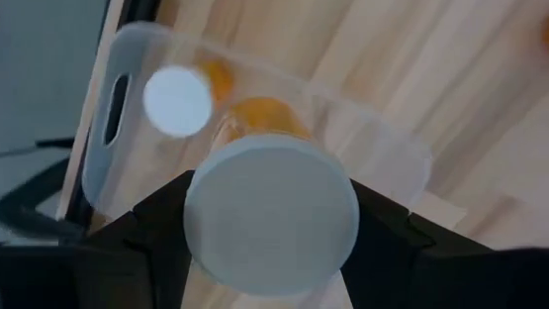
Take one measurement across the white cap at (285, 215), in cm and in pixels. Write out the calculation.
Real span ≈ 4.2 cm
Endpoints: (183, 215), (358, 215)
Span in pixels = 358 - 183 = 175 px
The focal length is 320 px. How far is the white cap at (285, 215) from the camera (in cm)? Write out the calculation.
Distance from the camera = focal length · real span / span in pixels = 320 · 4.2 / 175 = 7.7 cm
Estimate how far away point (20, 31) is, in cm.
128.8
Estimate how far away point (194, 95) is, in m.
0.197
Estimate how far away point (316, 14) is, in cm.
22.8
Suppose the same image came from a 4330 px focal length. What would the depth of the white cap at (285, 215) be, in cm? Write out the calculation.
Distance from the camera = focal length · real span / span in pixels = 4330 · 4.2 / 175 = 103.9 cm
